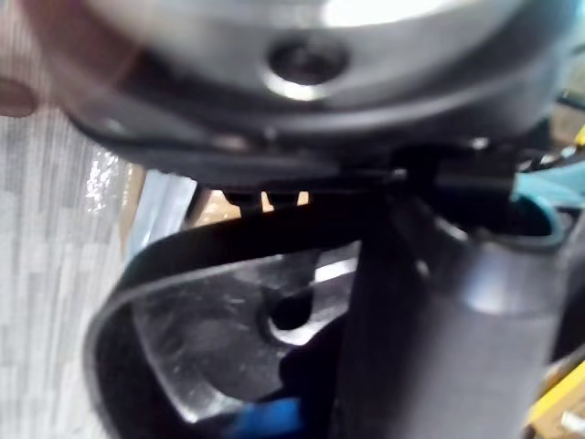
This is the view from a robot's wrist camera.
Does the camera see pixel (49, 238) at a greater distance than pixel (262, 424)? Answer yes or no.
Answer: Yes
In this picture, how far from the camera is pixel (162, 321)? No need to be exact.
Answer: 9cm
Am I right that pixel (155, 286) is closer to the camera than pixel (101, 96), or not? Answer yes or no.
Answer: No
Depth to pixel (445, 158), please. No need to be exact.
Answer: 5cm
